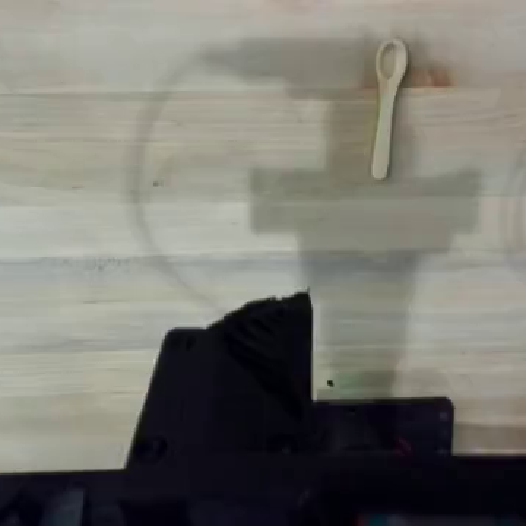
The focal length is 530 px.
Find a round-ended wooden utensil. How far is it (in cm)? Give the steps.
Pixel: (393, 50)
Endpoints: (386, 177), (392, 40)
Size in the image = sqrt((392 - 386)^2 + (177 - 40)^2) = 137 px
True size: about 10.8 cm
Depth = focal length * true size / size in the image = 530 * 10.8 / 137 = 41.8 cm
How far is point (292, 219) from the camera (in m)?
0.463
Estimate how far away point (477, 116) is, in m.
0.444
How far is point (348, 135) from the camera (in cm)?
44.4
